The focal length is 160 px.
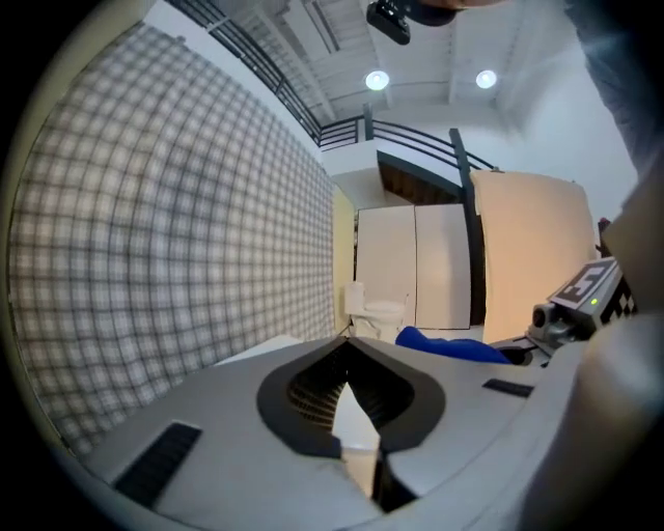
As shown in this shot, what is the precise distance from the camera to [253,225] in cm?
71.5

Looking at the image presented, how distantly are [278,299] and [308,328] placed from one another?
16.37 inches

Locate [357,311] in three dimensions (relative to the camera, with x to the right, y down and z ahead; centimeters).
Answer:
(20.5, 47.9, 151.0)

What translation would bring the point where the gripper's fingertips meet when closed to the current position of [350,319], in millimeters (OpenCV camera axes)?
(135, 555, 1515)

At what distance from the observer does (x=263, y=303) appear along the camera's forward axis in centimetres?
76.9

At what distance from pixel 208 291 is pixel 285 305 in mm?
481

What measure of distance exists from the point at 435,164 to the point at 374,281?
1681 millimetres

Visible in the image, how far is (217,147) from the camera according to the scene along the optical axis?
475mm

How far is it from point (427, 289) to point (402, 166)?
1.531 metres

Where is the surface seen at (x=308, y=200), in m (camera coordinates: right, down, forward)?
(-0.214, -0.480, 1.128)

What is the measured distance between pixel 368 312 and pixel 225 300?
1256 mm

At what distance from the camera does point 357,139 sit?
171.2 centimetres

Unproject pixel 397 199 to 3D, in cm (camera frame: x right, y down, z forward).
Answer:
(90.8, -95.8, 214.7)

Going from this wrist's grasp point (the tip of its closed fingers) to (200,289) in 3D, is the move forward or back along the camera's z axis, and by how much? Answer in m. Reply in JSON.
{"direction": "forward", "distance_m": 0.379}

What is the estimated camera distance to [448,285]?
1601mm

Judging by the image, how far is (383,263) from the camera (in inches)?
72.38

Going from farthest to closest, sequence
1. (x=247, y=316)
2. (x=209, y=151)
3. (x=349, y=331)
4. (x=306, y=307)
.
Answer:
(x=349, y=331) > (x=306, y=307) > (x=247, y=316) > (x=209, y=151)

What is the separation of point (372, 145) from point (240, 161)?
1665mm

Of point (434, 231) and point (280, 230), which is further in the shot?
point (434, 231)

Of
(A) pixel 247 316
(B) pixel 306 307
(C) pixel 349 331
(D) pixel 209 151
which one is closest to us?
(D) pixel 209 151

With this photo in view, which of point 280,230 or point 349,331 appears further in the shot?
point 349,331

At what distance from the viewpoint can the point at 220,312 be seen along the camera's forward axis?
55.5 centimetres

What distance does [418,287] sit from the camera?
5.577 ft

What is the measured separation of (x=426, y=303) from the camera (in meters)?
1.662

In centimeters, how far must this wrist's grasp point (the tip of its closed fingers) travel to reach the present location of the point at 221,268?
68.0

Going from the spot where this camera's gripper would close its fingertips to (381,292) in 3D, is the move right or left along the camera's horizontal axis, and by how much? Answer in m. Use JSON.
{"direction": "right", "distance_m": 0.524}
